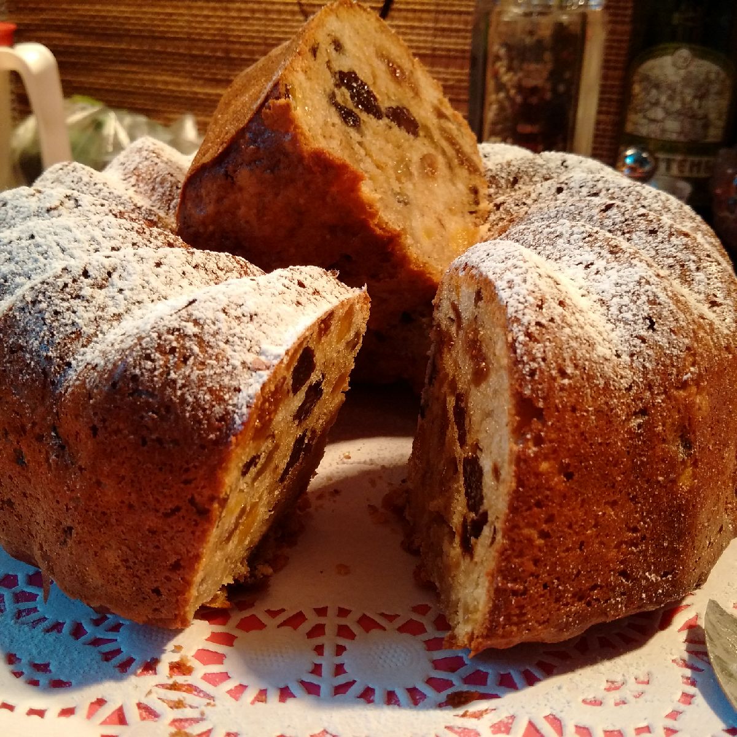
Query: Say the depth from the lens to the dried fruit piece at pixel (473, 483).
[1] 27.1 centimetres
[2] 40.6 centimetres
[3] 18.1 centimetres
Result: 1
